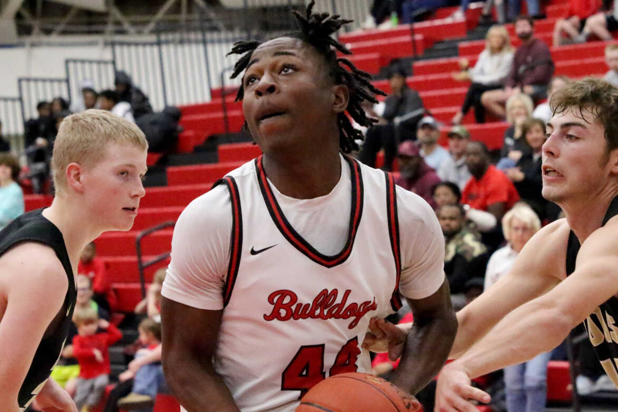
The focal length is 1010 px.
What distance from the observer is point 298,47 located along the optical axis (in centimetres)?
279

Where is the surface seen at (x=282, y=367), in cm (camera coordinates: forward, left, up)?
(274, 7, -44)

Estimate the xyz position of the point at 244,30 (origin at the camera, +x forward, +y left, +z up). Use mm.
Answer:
(18041, 1157, 3137)

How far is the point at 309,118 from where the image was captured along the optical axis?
8.97ft

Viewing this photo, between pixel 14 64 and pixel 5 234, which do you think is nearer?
pixel 5 234

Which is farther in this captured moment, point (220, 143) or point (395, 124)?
point (220, 143)

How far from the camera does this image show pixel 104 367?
8.72 metres

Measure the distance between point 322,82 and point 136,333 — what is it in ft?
24.2

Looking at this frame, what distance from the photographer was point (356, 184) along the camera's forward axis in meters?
2.85

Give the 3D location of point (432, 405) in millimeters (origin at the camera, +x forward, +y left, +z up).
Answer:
(6765, -829, -1336)

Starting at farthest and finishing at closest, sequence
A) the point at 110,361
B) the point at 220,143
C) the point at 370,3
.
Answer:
the point at 370,3
the point at 220,143
the point at 110,361

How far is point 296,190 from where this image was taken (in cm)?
278

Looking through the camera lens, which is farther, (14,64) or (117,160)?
(14,64)

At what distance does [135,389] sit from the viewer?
323 inches

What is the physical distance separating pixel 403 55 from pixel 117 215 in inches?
428

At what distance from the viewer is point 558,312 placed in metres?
2.81

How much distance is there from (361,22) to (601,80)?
13086 mm

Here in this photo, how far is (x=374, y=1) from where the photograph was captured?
15.0m

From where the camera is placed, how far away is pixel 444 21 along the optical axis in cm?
1398

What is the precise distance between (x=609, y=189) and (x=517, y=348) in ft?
2.26

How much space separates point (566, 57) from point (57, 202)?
9.31 metres

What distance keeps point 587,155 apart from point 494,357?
0.76 meters

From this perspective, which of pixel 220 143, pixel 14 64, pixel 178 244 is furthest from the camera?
pixel 14 64
